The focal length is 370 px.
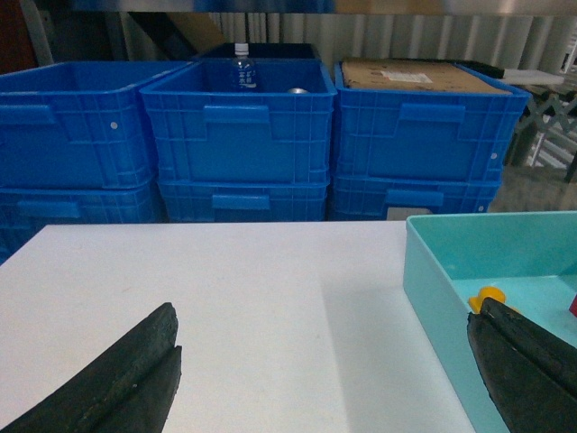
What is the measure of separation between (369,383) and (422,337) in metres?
0.093

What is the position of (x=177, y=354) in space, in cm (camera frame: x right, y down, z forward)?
(-3.4, 3.5, 10.2)

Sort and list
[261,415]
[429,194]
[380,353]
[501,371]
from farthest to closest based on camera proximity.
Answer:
[429,194] → [380,353] → [261,415] → [501,371]

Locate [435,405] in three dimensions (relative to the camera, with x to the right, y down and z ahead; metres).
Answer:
(0.129, 0.167, 0.347)

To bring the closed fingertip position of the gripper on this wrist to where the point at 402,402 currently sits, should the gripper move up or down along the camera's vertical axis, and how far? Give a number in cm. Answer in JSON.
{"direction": "down", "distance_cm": 14.3}

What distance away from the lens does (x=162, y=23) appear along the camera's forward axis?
1249 mm

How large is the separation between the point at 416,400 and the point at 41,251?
566 mm

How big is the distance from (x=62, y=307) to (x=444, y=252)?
1.617ft

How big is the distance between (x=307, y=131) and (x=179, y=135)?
8.37 inches

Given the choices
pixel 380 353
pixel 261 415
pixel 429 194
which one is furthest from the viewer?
pixel 429 194

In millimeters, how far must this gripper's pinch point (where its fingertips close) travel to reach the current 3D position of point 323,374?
305

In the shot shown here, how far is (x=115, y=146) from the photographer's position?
57.8 centimetres

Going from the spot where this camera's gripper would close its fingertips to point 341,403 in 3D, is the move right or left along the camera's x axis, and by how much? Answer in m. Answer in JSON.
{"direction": "right", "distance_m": 0.031}

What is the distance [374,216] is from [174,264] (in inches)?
15.30

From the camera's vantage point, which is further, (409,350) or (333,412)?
(409,350)

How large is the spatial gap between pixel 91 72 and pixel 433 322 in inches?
34.42

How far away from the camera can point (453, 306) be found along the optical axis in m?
0.340

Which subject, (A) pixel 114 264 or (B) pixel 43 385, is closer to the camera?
(B) pixel 43 385

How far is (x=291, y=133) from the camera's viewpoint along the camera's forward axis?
60.6cm

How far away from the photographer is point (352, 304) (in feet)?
1.534

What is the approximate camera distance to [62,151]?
1.910 feet

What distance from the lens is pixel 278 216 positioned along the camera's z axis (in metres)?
0.688

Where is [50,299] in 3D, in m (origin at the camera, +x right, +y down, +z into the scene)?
(-0.321, 0.091, 0.474)

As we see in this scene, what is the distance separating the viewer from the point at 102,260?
54.4cm

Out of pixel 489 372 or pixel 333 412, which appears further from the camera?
pixel 333 412

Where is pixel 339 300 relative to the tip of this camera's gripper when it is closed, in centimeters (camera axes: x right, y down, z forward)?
(4.4, 7.0, 37.4)

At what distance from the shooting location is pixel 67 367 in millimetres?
383
